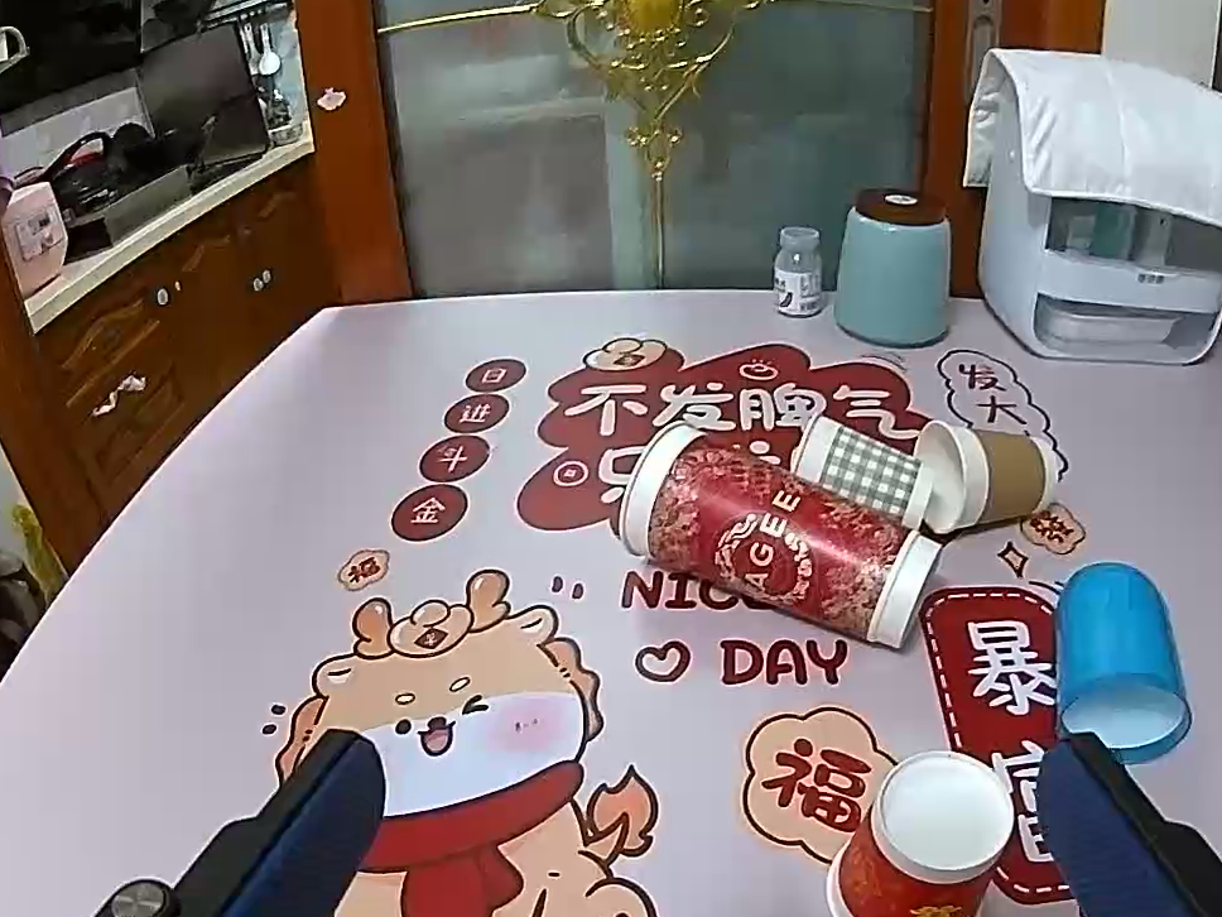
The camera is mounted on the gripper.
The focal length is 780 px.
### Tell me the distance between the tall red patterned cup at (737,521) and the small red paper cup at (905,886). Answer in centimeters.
21.6 centimeters

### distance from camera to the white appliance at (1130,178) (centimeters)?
56.6 centimeters

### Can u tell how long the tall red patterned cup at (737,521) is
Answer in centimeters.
17.1 centimeters

